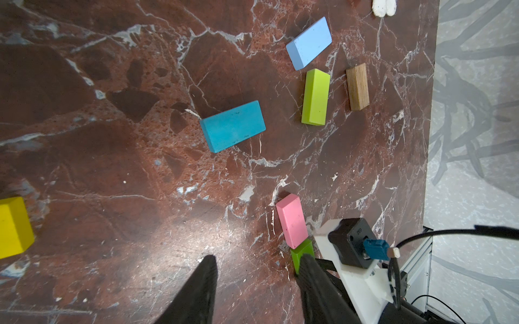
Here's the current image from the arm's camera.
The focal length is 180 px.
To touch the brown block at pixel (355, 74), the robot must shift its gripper 14.2 cm to the right, 7.4 cm up and 22.7 cm forward.
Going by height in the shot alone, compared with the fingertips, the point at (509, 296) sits lower.
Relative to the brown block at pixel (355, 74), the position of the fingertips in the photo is lower.
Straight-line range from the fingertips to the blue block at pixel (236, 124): 11.7 cm.
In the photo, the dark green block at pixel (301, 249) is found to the right of the gripper.
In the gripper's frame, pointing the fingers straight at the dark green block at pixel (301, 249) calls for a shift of 5.7 cm to the right and 11.9 cm down.
